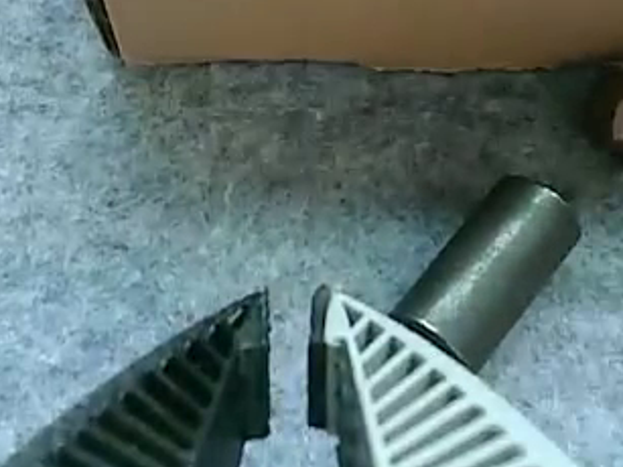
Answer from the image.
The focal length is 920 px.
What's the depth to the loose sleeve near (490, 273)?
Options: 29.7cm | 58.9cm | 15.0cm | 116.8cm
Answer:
15.0cm
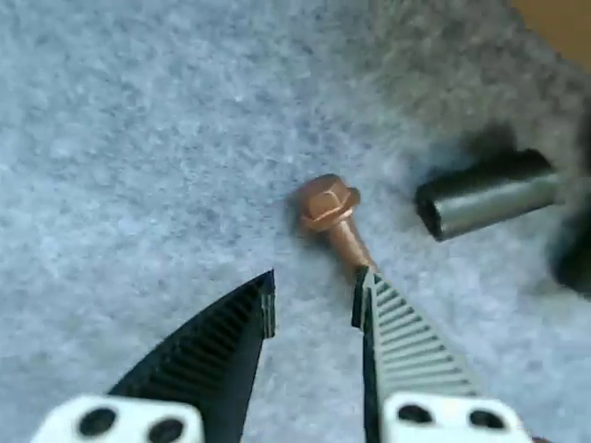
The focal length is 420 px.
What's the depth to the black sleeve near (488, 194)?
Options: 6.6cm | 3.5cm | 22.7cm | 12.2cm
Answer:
12.2cm
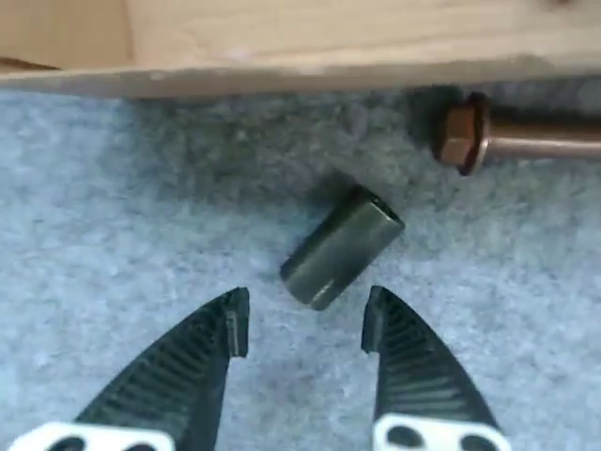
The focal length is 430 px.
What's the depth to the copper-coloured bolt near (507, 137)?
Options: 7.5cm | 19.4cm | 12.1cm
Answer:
12.1cm
